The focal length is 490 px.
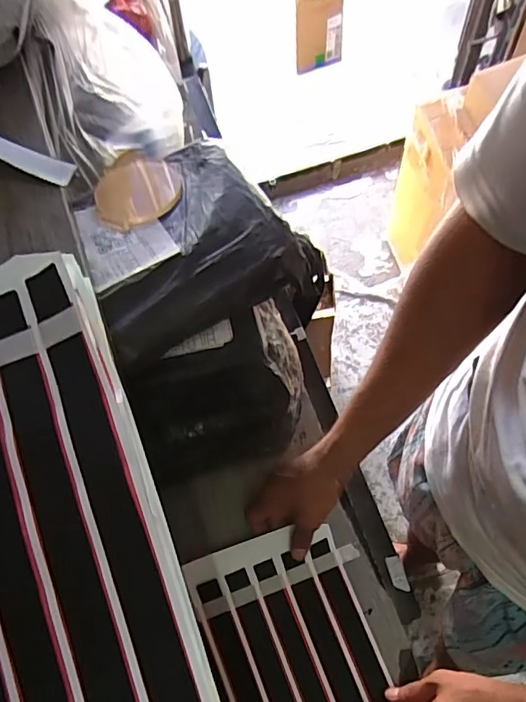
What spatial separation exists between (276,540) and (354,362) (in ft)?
3.658

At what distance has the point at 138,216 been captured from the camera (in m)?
0.466

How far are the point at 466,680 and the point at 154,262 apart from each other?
18.69 inches

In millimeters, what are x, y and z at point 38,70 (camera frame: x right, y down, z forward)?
(-190, -217, 523)

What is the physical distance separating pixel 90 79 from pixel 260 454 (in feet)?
1.313

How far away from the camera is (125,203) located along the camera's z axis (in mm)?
474

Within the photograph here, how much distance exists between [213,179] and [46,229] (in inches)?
5.81

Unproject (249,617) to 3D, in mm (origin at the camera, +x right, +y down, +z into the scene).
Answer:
(-15, 313, 504)

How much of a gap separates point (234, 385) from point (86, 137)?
11.99 inches

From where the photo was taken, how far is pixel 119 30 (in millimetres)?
607

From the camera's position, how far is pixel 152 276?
1.387ft

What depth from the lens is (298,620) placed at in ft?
1.645

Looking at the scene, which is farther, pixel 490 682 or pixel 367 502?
pixel 367 502

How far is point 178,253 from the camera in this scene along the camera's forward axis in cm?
43.3

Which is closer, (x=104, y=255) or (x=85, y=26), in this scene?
(x=104, y=255)

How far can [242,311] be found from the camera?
44.9 cm

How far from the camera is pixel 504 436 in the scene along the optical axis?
0.362 m

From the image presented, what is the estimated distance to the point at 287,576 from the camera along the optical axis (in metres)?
0.523

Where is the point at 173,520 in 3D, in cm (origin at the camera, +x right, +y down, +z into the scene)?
(-11.0, 21.7, 57.4)

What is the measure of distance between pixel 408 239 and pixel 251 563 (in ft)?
4.583

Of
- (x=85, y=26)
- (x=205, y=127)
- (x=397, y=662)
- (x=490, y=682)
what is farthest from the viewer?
(x=205, y=127)

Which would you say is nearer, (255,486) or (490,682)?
(490,682)

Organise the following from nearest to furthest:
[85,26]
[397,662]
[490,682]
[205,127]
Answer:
1. [490,682]
2. [397,662]
3. [85,26]
4. [205,127]
